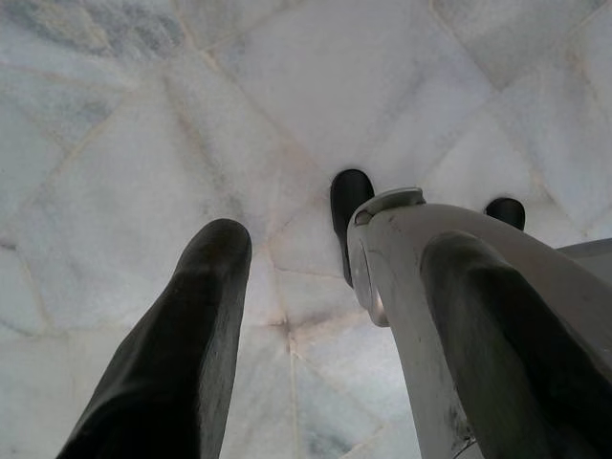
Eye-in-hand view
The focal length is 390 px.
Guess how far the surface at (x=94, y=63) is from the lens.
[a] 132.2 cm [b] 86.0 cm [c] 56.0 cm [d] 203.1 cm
c
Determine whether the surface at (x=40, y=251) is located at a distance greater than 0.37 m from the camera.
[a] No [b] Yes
b
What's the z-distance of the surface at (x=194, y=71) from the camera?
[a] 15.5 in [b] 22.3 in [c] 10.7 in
b
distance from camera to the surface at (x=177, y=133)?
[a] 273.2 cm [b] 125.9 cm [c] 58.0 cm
c
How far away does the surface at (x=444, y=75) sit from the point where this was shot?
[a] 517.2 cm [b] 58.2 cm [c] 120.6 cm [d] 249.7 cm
b
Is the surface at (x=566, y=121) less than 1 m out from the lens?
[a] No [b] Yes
b
